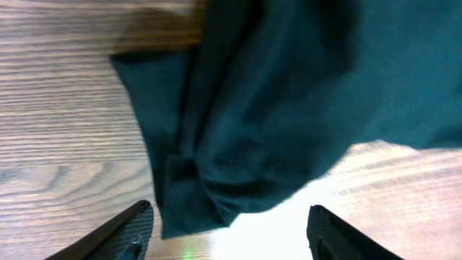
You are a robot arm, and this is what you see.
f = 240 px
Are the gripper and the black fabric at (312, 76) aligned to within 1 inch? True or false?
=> False.
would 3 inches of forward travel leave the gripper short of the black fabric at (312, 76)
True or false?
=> False.
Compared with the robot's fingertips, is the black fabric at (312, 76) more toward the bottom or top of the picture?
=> Top.
